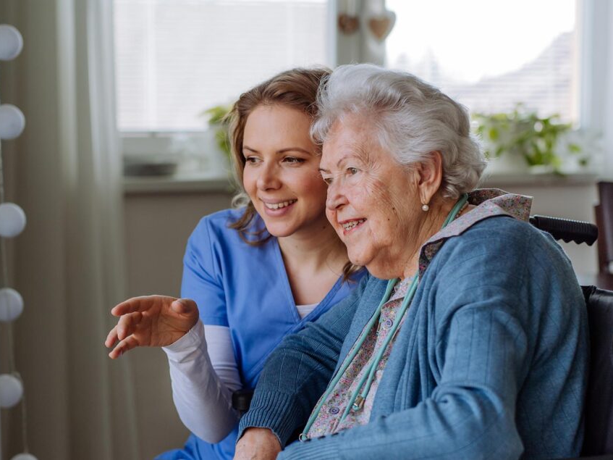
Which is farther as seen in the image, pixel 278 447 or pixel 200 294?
pixel 200 294

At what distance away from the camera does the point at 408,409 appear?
102 centimetres

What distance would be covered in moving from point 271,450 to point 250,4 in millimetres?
1881

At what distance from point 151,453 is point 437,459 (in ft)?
6.65

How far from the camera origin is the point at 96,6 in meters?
2.51

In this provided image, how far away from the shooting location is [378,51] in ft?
9.88

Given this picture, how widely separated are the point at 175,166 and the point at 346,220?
161 centimetres

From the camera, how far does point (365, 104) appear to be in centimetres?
126

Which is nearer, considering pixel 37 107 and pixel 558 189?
pixel 37 107

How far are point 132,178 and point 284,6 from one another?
78cm

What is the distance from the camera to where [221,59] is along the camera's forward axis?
9.48 feet

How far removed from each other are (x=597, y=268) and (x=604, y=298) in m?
1.96

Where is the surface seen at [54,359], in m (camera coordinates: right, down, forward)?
(-0.73, 0.37, 2.47)

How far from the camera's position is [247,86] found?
9.67 feet

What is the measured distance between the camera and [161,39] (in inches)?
111

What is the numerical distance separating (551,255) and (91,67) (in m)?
1.78

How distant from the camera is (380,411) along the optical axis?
1158 millimetres

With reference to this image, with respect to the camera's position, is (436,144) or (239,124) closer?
(436,144)

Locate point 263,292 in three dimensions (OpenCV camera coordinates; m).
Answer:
(-0.08, 0.12, 1.60)

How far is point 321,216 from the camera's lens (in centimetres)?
157

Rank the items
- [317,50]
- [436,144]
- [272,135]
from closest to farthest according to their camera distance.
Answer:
[436,144] → [272,135] → [317,50]

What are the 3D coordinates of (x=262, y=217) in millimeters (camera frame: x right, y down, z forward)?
(-80, -22, 1568)

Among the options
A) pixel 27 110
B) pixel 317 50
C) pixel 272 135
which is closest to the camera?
pixel 272 135
